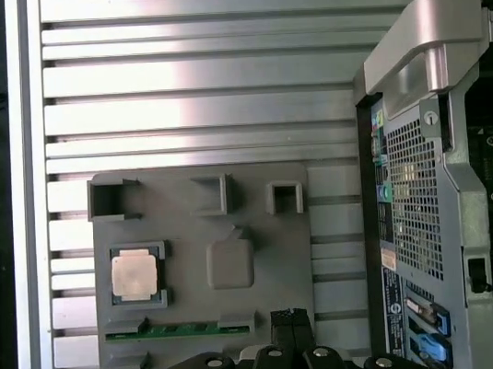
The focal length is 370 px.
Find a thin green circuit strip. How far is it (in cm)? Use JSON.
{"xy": [191, 329], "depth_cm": 35.2}
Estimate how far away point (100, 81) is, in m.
0.380
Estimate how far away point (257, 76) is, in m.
0.382
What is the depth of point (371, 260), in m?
0.361
